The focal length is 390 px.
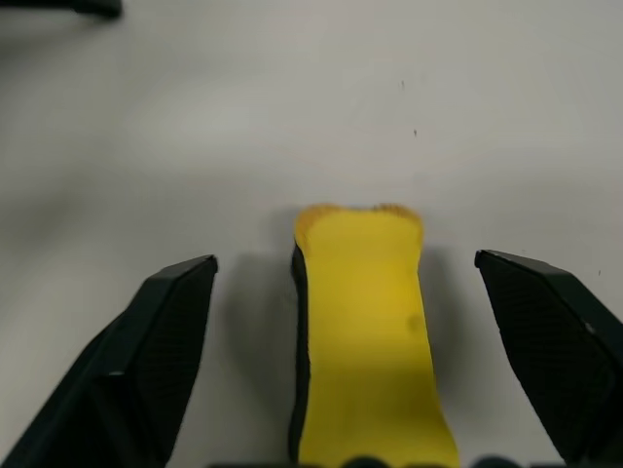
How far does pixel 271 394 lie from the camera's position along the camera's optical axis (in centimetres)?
10.5

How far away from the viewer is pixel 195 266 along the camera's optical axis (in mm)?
88

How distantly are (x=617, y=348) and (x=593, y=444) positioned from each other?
0.018 metres

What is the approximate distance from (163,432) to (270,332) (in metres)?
0.047

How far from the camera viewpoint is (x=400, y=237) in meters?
0.112

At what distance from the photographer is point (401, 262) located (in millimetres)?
108

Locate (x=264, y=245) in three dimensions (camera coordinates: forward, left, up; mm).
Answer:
(124, 14, -4)

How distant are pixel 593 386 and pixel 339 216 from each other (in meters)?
0.070

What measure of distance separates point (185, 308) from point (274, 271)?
1.76 inches

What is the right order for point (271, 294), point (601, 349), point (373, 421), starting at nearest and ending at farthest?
1. point (601, 349)
2. point (373, 421)
3. point (271, 294)

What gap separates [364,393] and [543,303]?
0.141 feet

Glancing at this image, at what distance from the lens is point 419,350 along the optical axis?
0.316 ft

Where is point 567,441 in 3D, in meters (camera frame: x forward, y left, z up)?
(0.069, -0.047, -0.038)

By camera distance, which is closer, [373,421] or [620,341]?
[620,341]

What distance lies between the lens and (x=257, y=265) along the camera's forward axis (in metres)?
0.121

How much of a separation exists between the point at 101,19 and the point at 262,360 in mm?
166

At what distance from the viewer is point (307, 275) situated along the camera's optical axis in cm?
10.4

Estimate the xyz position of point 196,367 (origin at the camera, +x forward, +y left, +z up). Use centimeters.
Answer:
(8.4, 2.4, -2.9)

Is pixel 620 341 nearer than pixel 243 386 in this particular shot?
Yes

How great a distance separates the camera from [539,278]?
76mm

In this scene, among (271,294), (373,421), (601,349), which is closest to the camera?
(601,349)

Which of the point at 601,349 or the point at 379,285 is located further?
the point at 379,285

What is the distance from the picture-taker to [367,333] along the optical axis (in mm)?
97
